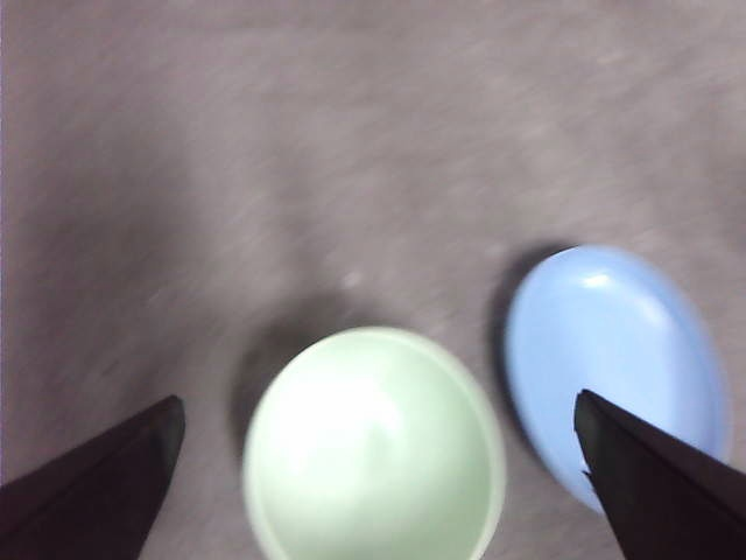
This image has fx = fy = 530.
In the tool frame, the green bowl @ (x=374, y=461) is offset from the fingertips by 5mm to the left, 143mm down and 157mm forward.
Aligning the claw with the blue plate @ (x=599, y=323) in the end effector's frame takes 169mm to the right and 106mm down.
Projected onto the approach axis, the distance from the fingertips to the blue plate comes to 272mm.
